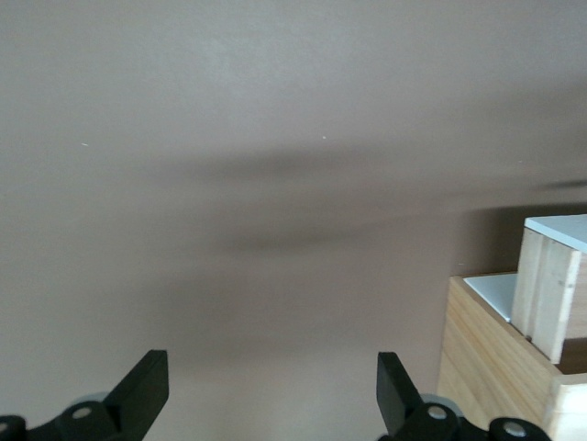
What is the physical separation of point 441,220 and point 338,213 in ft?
0.462

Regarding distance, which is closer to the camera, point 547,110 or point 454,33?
point 454,33

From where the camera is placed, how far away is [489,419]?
1.401ft

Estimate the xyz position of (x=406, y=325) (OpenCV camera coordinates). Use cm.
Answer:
(16.4, 15.0, 52.5)

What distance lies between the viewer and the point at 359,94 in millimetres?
412

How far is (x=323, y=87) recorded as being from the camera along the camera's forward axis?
40.6cm

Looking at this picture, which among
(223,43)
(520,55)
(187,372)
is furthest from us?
(187,372)

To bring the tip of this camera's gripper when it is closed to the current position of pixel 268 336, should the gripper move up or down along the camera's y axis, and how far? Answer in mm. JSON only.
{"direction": "down", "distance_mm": 99}

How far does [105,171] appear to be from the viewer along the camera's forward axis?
417mm

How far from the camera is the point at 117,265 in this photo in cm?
45.7

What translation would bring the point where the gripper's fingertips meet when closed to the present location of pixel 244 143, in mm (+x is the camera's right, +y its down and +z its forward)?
(-51, -157, 256)

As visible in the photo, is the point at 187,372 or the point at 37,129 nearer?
the point at 37,129

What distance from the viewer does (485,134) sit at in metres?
0.441

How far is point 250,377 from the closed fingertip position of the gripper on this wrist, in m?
0.409

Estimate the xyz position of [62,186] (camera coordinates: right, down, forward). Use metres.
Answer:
(-0.277, -0.046, 0.419)

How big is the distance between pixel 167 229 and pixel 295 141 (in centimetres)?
19.4

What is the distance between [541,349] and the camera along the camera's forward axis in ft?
1.159

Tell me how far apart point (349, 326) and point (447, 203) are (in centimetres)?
21.9

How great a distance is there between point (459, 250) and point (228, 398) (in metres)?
0.407

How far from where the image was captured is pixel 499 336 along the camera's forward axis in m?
0.397

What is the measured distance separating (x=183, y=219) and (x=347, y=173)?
0.211m

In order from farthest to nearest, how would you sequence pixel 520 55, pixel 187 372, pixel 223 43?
1. pixel 187 372
2. pixel 520 55
3. pixel 223 43

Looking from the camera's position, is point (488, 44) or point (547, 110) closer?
point (488, 44)

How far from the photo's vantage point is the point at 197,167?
42.5 centimetres

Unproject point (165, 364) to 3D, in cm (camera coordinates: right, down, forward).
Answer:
(-5.5, 5.9, 15.0)

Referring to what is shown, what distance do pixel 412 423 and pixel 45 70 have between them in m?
0.466

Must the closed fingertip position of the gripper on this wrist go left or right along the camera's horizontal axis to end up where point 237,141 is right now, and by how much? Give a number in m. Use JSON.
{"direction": "left", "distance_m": 0.059}
